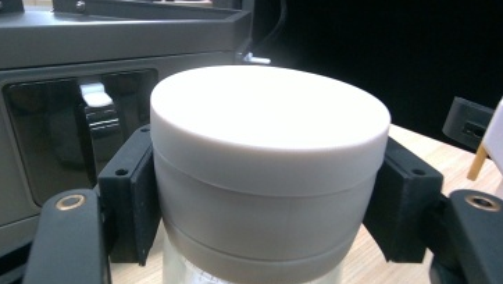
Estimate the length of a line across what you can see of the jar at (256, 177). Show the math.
Actual size ≈ 5.0 cm
Edge pixels: (157, 177), (374, 177)
Size in pixels = 374 − 157 = 217 px
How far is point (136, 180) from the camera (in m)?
0.072
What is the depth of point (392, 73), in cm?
113.8
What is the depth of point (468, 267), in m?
0.053
